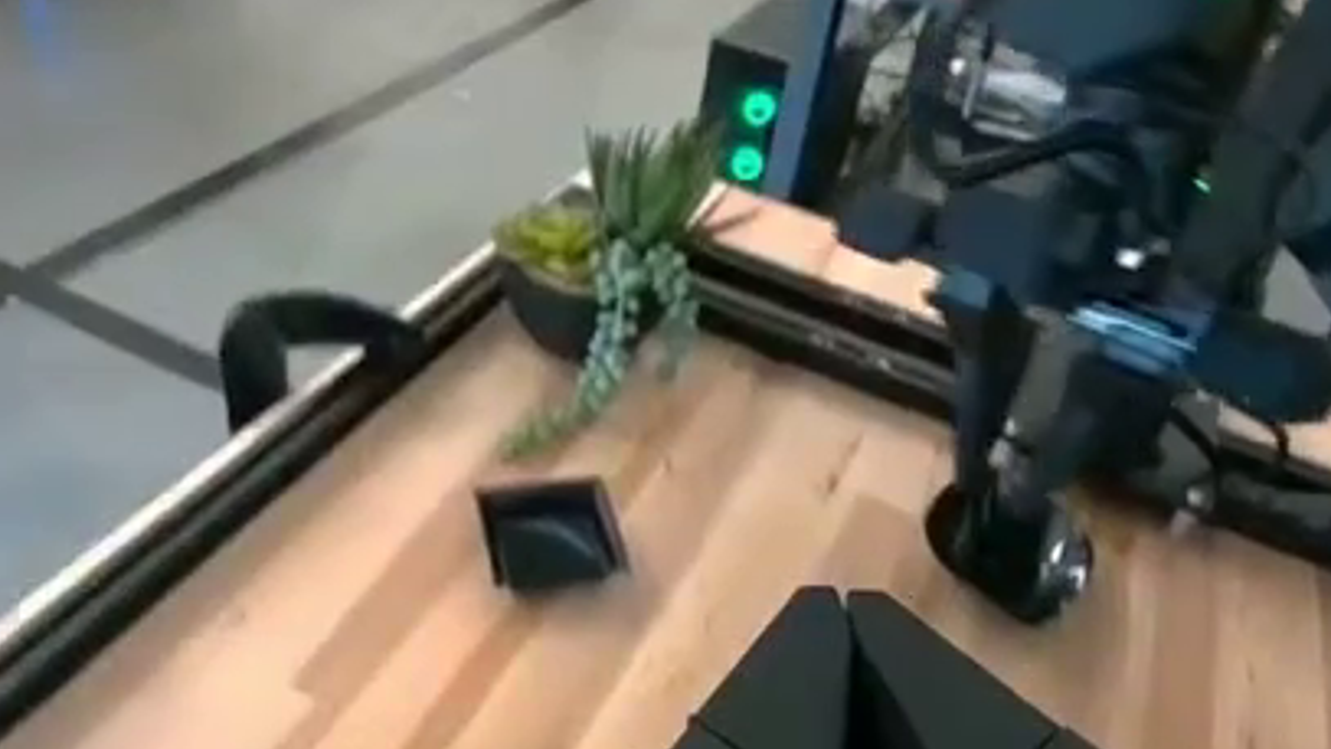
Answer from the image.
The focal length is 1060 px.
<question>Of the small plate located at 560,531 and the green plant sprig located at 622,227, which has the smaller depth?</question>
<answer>The small plate.</answer>
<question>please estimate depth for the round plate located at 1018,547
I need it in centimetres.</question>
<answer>51.4 centimetres.</answer>
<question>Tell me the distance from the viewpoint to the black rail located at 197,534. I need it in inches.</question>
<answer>18.0 inches, roughly.</answer>
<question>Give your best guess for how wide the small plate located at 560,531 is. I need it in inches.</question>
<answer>I'd estimate 2.3 inches.</answer>
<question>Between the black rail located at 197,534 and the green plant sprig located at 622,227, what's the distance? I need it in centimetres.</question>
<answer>It comes to 25.9 centimetres.</answer>
